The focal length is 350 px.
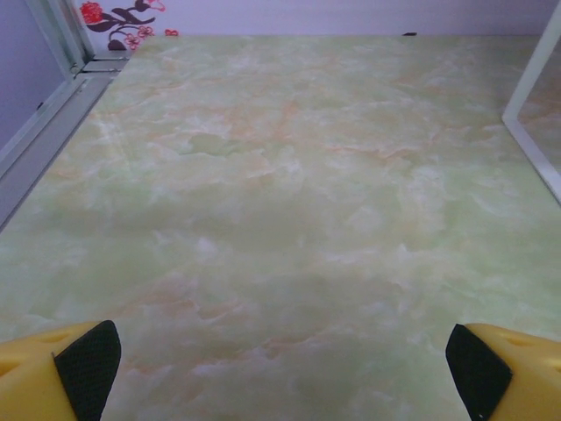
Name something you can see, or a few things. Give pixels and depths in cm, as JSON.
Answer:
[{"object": "white shelf leg", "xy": [521, 96], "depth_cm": 26.7}]

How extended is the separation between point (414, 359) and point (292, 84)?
0.260 meters

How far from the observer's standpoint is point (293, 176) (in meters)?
0.244

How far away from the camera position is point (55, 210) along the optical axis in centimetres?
22.6

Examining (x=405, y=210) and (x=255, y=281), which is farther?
(x=405, y=210)

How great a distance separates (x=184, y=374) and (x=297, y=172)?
0.482 feet

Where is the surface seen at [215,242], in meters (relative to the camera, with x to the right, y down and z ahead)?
(-0.039, 0.019, 0.206)

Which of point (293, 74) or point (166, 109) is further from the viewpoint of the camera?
point (293, 74)

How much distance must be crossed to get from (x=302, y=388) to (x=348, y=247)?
0.082 metres

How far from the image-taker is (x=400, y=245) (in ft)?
0.665

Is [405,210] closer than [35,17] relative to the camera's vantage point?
Yes

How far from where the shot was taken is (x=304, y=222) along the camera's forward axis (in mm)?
216

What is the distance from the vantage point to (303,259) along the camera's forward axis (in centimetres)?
19.7

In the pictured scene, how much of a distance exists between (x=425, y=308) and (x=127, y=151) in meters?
0.233

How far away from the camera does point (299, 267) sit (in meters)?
0.194

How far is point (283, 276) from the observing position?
19.0 centimetres

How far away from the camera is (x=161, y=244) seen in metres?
0.206

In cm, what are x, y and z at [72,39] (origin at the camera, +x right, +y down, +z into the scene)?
(-24.5, -20.1, 40.1)
